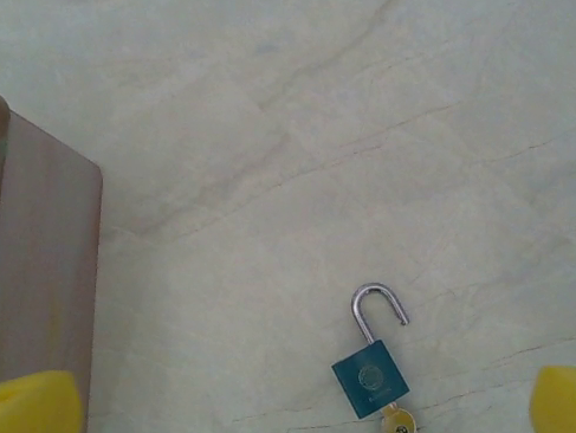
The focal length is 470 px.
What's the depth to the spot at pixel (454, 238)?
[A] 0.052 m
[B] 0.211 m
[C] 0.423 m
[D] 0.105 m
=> [B] 0.211 m
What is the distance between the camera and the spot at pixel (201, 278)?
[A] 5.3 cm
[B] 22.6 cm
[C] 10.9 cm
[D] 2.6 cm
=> [B] 22.6 cm
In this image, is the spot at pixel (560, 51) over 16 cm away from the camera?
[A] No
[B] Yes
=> [B] Yes
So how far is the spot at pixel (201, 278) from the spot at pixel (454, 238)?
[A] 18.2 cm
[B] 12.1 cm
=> [B] 12.1 cm
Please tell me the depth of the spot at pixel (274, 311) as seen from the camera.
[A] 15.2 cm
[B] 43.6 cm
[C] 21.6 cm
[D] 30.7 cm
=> [C] 21.6 cm
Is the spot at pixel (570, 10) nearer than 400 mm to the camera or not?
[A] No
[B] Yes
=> [B] Yes
